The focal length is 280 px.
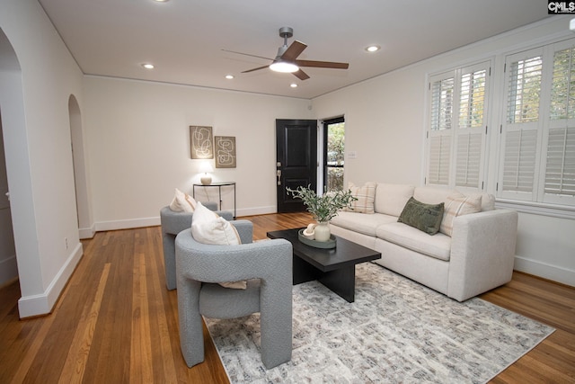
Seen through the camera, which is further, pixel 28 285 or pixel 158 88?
pixel 158 88

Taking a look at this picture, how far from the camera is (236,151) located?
5.99 meters

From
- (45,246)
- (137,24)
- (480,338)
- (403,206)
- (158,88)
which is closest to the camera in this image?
(480,338)

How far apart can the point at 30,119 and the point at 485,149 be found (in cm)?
466

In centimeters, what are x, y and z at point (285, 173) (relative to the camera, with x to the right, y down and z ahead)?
(-5, -44, 642)

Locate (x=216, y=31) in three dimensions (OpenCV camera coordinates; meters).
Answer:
(-0.79, -1.79, 3.10)

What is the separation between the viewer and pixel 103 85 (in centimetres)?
477

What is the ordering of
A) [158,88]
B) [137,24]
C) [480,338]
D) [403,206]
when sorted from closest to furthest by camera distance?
[480,338], [137,24], [403,206], [158,88]

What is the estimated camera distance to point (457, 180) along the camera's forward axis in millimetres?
3750

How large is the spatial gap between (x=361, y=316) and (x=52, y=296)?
8.75 ft

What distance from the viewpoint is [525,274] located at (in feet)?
10.3

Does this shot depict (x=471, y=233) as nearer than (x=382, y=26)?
Yes

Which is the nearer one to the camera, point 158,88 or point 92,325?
point 92,325

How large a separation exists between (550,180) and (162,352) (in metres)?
3.92

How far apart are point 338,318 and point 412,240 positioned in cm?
119

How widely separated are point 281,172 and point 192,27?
3.75 metres

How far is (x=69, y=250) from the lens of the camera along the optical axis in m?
3.18

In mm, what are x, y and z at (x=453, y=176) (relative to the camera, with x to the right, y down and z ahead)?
(2261, -208, 3795)

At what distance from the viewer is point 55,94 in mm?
2949

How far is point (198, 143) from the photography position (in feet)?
18.2

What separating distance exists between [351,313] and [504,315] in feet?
4.12

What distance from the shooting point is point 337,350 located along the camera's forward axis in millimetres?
1865

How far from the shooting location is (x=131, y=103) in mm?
4988
